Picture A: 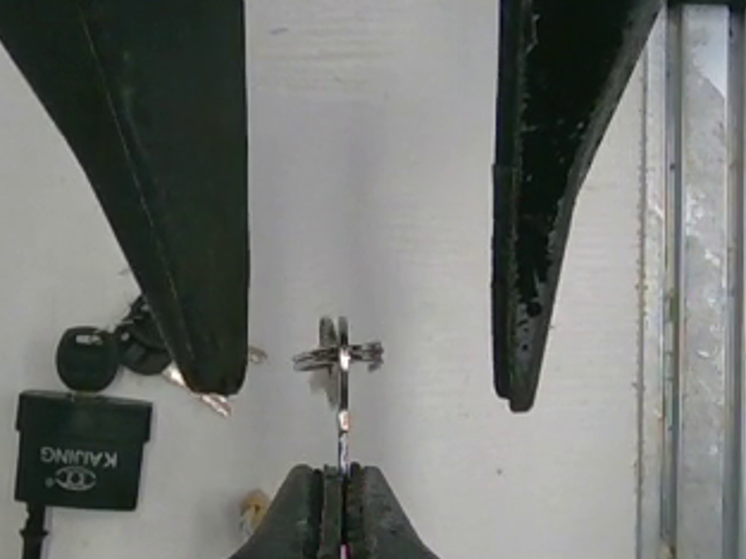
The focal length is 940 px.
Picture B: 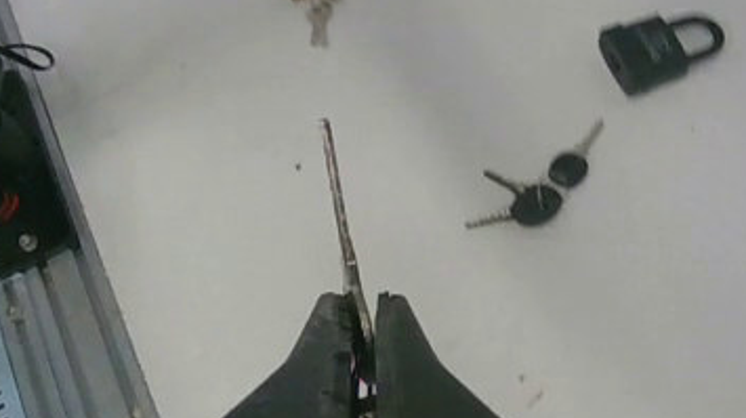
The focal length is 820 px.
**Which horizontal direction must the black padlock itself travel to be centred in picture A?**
right

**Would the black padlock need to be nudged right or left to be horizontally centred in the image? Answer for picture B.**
left

